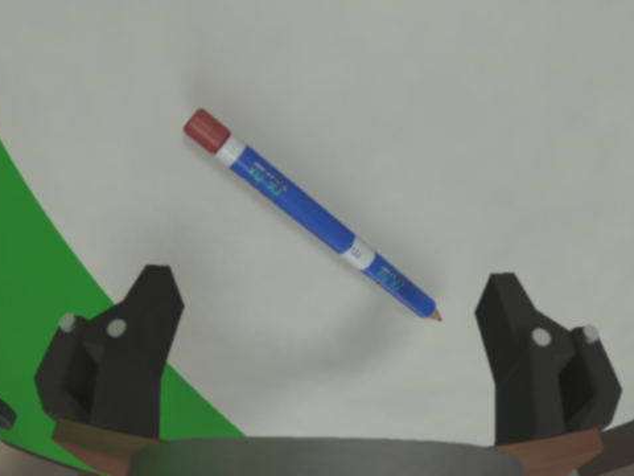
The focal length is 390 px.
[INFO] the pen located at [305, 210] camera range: 0.124 m
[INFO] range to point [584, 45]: 0.089 m
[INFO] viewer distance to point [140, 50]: 0.100 m
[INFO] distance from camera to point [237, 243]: 0.146 m
